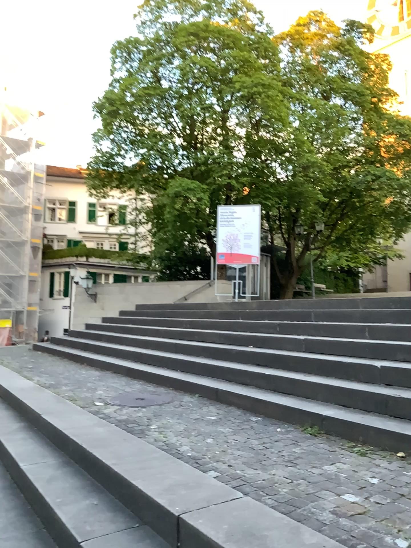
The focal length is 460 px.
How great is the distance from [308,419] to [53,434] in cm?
194

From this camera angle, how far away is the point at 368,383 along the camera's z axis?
3535mm

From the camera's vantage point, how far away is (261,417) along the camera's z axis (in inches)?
142

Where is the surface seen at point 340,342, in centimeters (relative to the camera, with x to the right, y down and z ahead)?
(131, 72, 441)

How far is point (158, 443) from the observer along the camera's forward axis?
2.91 meters

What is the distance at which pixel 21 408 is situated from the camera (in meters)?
4.29

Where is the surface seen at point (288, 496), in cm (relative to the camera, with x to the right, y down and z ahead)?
(38, 103, 206)

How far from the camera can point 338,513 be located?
1.88 meters

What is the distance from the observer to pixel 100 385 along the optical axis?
16.0 feet

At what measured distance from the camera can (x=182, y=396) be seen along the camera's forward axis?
4.46 m

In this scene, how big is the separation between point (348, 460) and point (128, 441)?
1.32m

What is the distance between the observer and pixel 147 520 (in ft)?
6.58

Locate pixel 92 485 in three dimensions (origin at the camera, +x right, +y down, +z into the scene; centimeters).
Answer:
(-62, 121, 253)

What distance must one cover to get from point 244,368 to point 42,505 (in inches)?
105

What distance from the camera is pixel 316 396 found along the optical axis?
3.58 m
